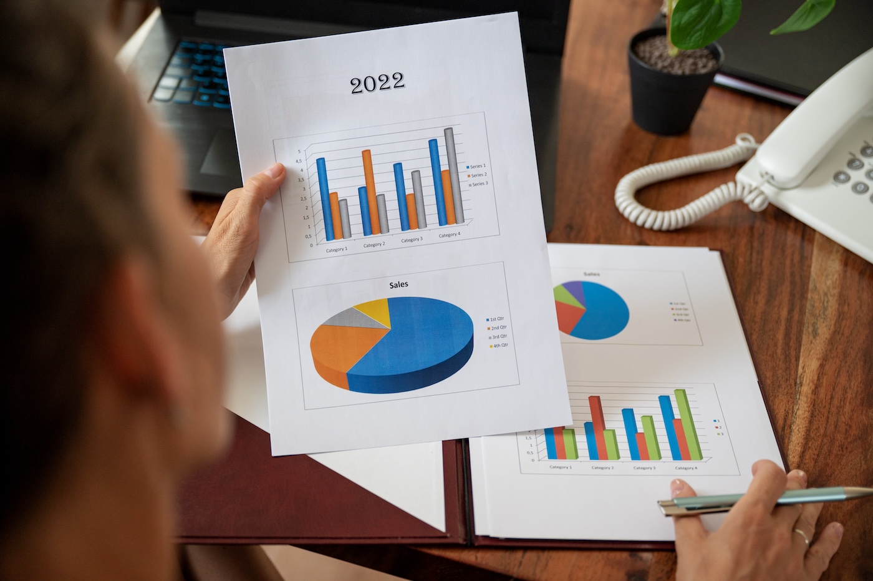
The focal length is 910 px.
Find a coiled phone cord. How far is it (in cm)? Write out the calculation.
Location: (687, 170)
Endpoints: (617, 206), (767, 176)
Apparent size = √((767 - 617)² + (206 - 176)²) = 153 px
Physical size ≈ 13.1 cm
Distance from the camera = focal length × physical size / apparent size = 910 × 13.1 / 153 = 77.9 cm
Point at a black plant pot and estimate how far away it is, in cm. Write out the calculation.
Location: (666, 91)
Endpoints: (656, 28), (673, 135)
Apparent size = √((673 - 656)² + (135 - 28)²) = 108 px
Physical size ≈ 9.6 cm
Distance from the camera = focal length × physical size / apparent size = 910 × 9.6 / 108 = 80.9 cm
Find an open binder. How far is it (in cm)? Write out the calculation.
Location: (375, 520)
Endpoints: (183, 541), (751, 362)
Apparent size = √((751 - 183)² + (541 - 362)²) = 596 px
Physical size ≈ 39.4 cm
Distance from the camera = focal length × physical size / apparent size = 910 × 39.4 / 596 = 60.2 cm
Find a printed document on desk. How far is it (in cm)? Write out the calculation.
Location: (400, 238)
Endpoints: (375, 32), (424, 440)
Apparent size = √((424 - 375)² + (440 - 32)²) = 411 px
Physical size ≈ 28.5 cm
Distance from the camera = focal length × physical size / apparent size = 910 × 28.5 / 411 = 63.1 cm
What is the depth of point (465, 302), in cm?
63.3
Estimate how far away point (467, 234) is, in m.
0.632
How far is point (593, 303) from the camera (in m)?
0.694
